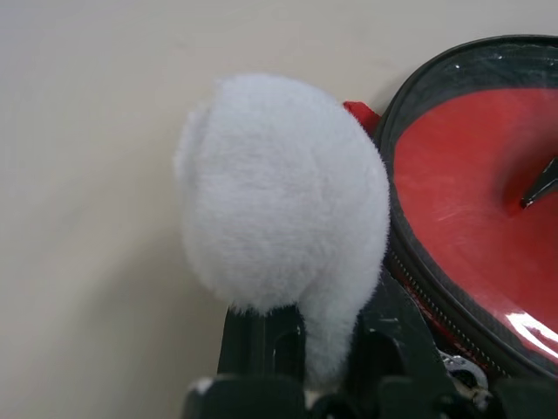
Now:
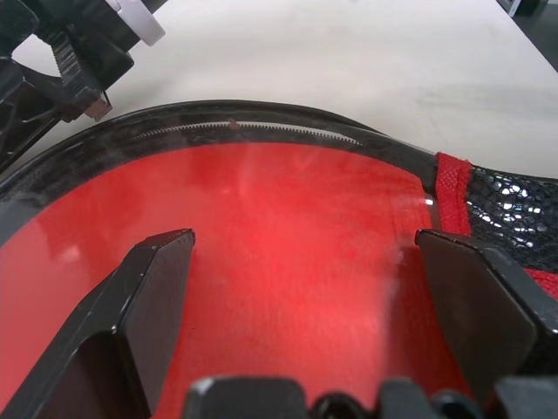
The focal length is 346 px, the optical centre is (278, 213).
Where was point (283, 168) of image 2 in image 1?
out of view
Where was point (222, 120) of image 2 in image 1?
out of view
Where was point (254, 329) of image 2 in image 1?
out of view
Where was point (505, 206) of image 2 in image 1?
out of view
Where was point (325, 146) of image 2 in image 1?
out of view
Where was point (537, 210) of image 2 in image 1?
out of view
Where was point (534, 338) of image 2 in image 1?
on the gripper
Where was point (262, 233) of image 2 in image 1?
out of view
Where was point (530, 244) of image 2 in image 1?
out of view
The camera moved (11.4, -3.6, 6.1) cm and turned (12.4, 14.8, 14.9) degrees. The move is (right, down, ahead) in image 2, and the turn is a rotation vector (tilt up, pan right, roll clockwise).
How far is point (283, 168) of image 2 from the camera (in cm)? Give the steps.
Match in image 1: out of view, so can't triangulate
Depth by eye ≈ 12.7 cm
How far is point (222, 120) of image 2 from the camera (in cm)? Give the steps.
Match in image 1: out of view, so can't triangulate
Depth by eye ≈ 14.2 cm
